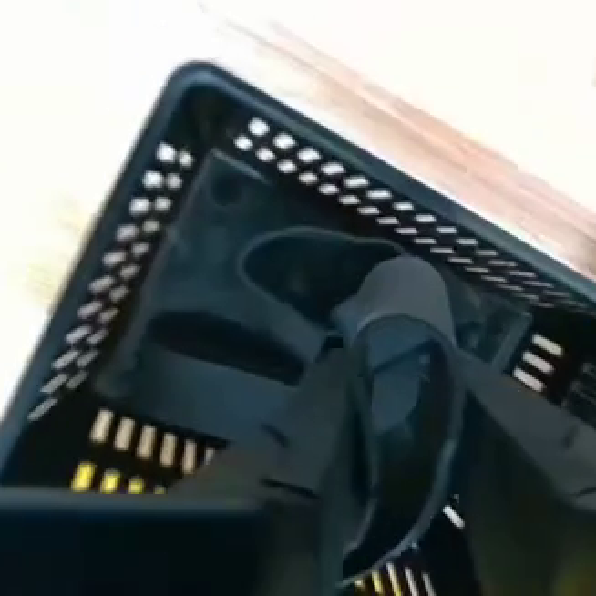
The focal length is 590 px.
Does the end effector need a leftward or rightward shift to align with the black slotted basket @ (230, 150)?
Left.
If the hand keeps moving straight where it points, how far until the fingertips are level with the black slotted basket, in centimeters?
Approx. 7.9 cm.
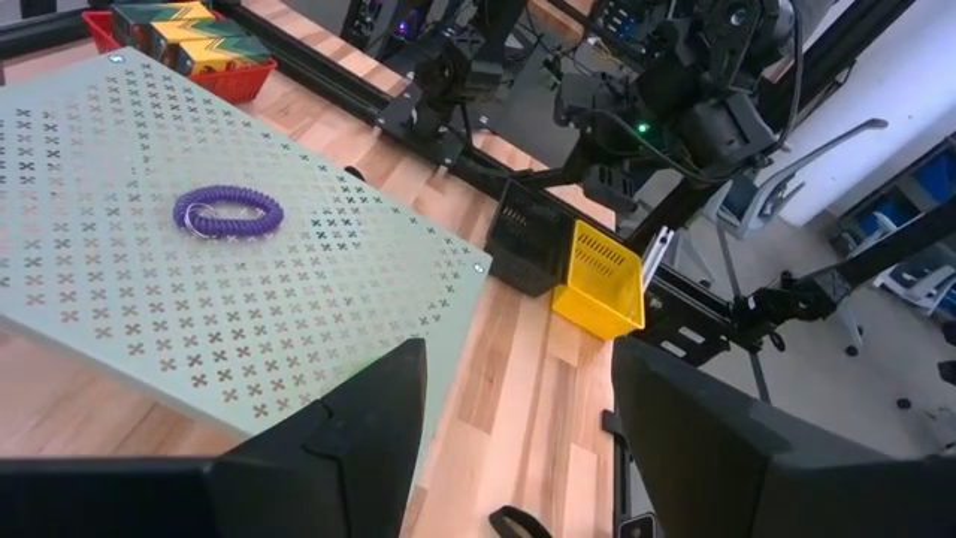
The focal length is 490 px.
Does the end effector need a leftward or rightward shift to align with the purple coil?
Left.
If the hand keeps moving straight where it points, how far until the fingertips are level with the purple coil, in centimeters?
Approx. 17.8 cm.
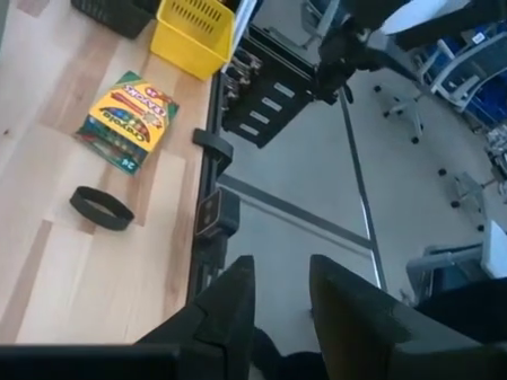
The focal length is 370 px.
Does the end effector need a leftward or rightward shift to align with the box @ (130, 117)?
Left.
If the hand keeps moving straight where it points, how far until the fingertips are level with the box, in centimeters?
Approx. 30.6 cm.
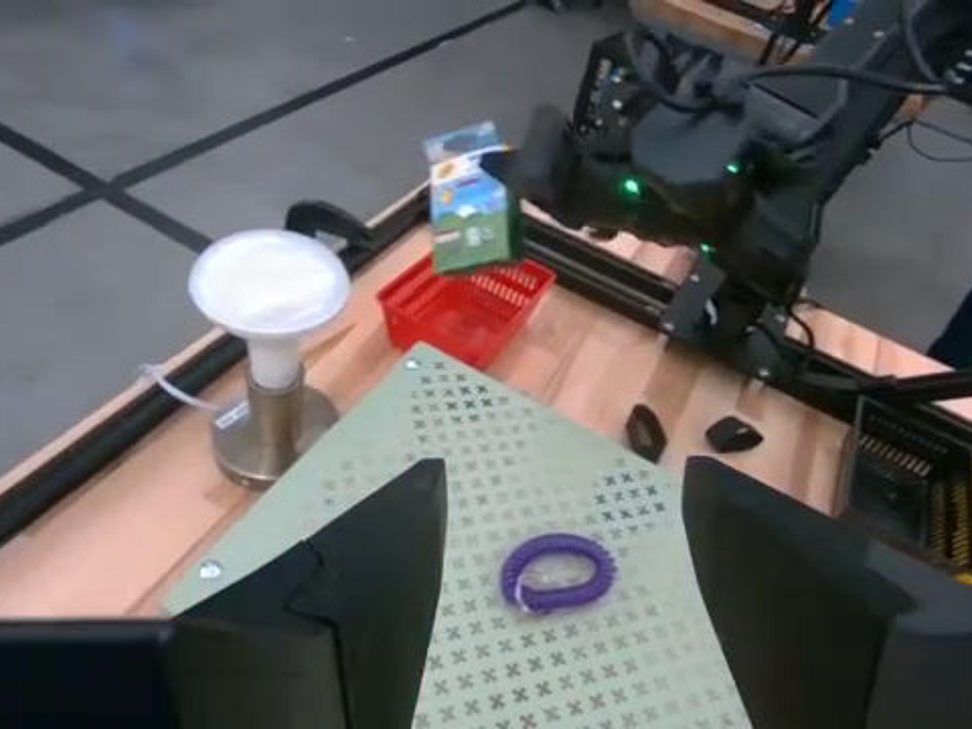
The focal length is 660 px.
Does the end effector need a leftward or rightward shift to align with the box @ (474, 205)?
Left.
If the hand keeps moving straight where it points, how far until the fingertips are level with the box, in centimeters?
Approx. 37.0 cm.
